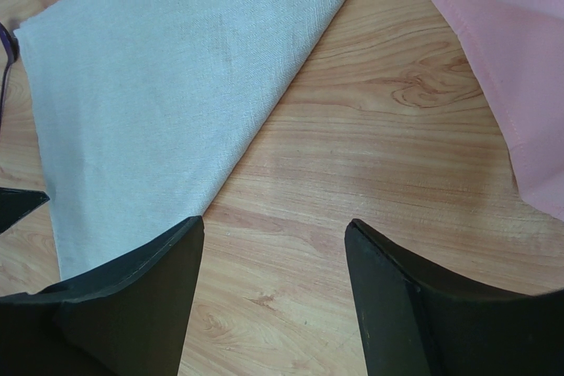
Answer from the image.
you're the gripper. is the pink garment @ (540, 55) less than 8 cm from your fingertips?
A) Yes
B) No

B)

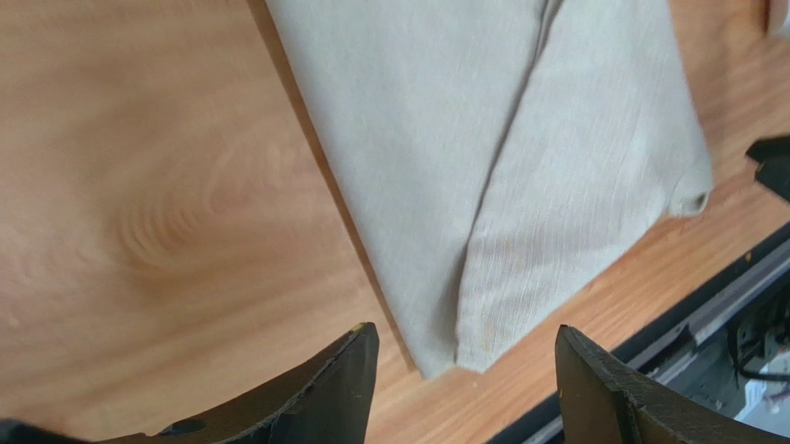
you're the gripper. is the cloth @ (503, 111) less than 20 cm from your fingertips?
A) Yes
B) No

A)

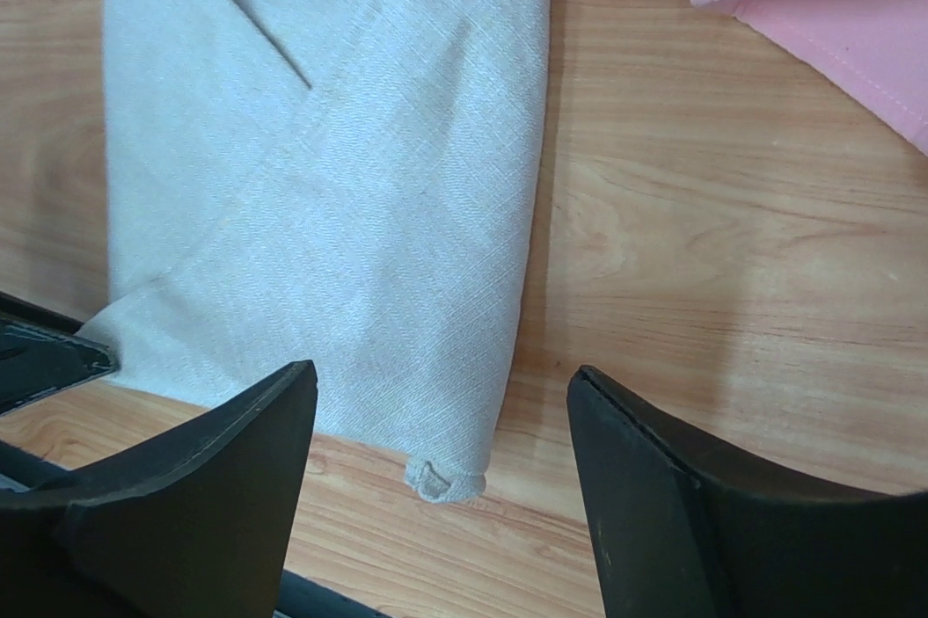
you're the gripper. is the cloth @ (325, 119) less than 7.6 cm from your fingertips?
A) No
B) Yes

A)

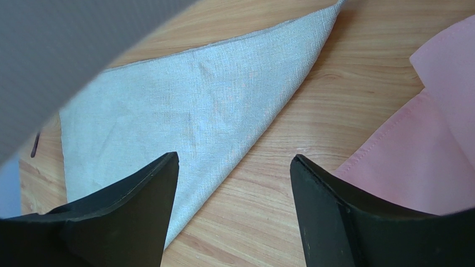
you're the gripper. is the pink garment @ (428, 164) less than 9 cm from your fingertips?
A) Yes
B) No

B)

